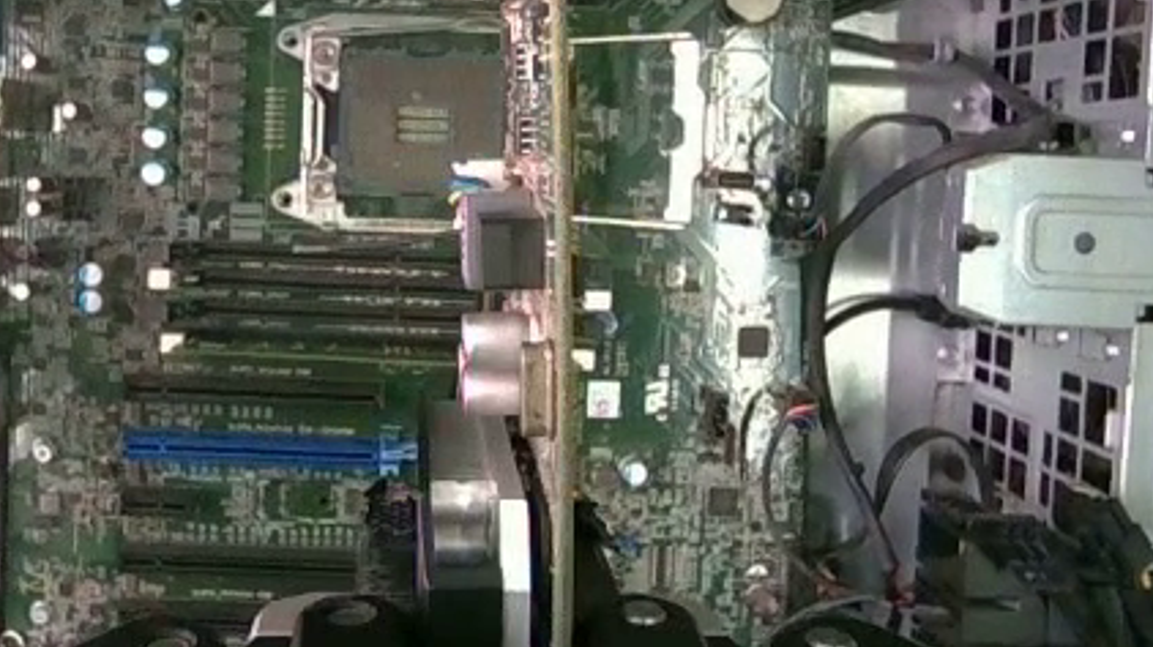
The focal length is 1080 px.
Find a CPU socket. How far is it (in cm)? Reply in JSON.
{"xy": [400, 88], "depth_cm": 37.4}
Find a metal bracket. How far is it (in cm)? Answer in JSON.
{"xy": [1075, 244], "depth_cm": 30.2}
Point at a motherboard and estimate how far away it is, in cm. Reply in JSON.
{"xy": [255, 121], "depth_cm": 37.6}
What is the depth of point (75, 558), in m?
0.382
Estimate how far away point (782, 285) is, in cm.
38.2
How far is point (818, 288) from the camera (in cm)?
37.6
